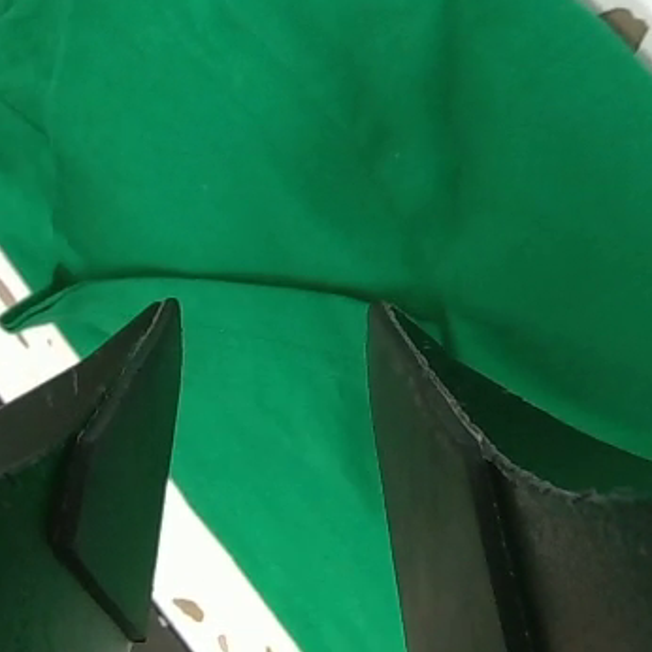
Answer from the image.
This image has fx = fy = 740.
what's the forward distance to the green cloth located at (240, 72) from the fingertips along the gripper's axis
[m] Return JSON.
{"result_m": 0.060}
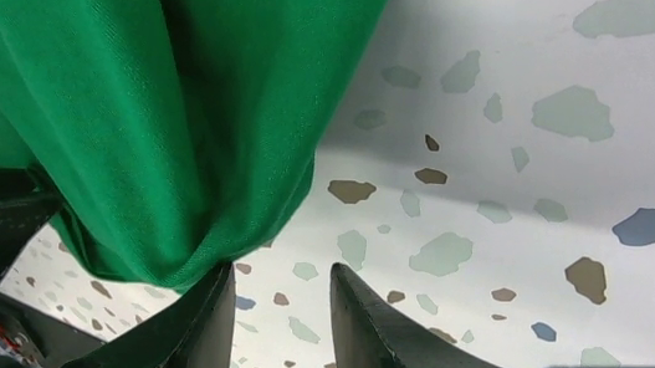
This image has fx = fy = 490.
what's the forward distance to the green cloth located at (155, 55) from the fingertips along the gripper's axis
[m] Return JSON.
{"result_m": 0.031}
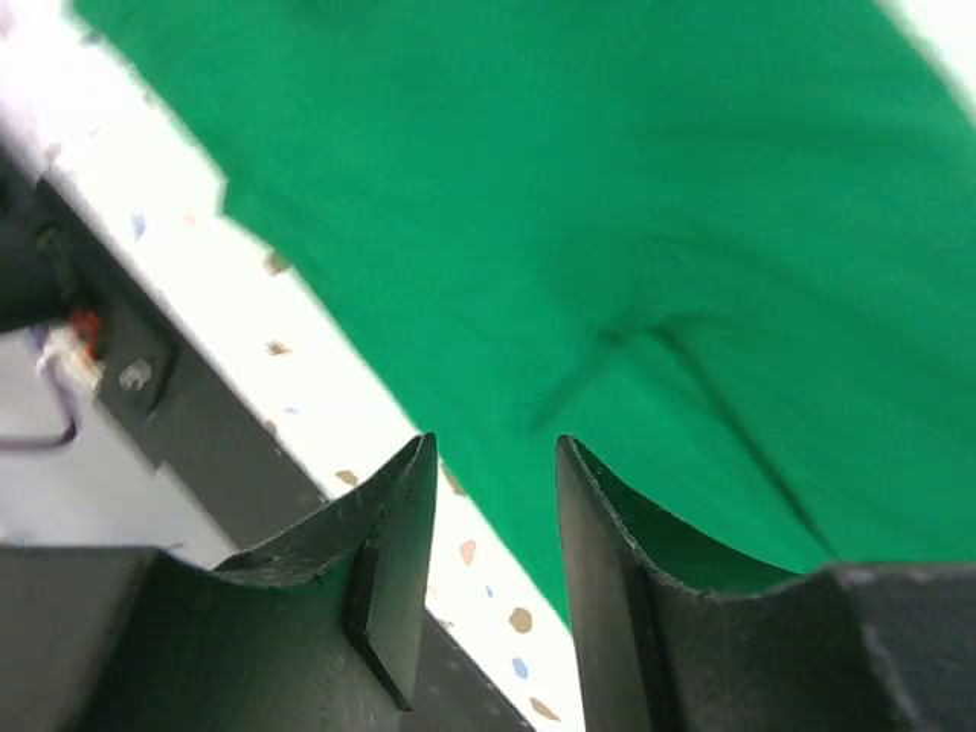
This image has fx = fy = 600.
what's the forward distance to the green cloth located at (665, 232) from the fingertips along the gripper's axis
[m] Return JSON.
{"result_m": 0.067}
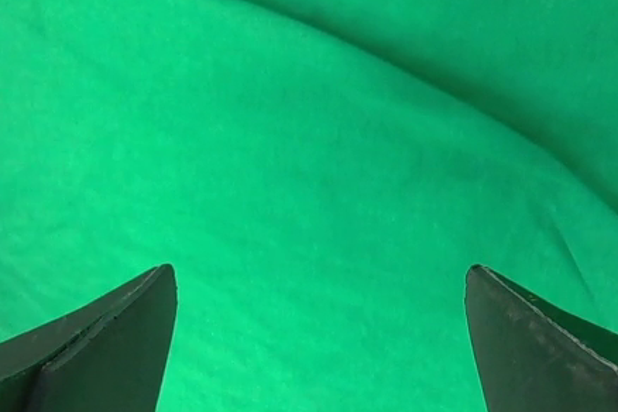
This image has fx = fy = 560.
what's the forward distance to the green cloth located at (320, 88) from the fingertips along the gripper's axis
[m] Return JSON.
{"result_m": 0.091}
